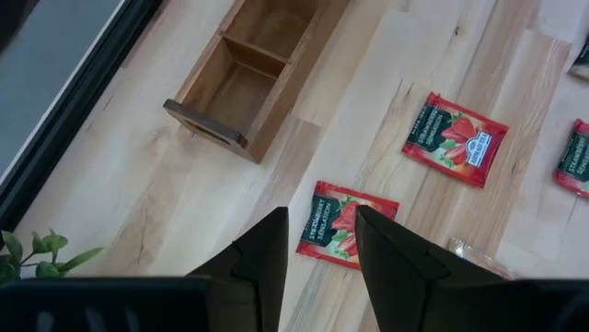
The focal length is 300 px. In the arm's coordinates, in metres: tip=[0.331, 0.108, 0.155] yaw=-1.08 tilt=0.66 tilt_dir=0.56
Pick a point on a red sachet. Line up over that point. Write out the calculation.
Red sachet: pixel (341, 224)
Going straight down, the gripper lands at: (318, 246)
Error right in the image ≈ 0.020 m
Error up in the image ≈ 0.018 m
Image right, in the arm's axes = (cos(yaw), sin(yaw)) = (cos(-1.08), sin(-1.08)) = (0.471, -0.882)
Image up, in the arm's axes = (-sin(yaw), cos(yaw)) = (0.882, 0.471)
Move = error right · image right + error up · image up = 0.020 · (0.471, -0.882) + 0.018 · (0.882, 0.471) = (0.025, -0.009) m
Target = tip + move = (0.331, 0.108) + (0.025, -0.009) = (0.356, 0.099) m
Length of the move = √(0.025² + (-0.009)²) = 0.027 m
Lined up already (within 0.02 m)? 0.027 ≥ 0.02, so no
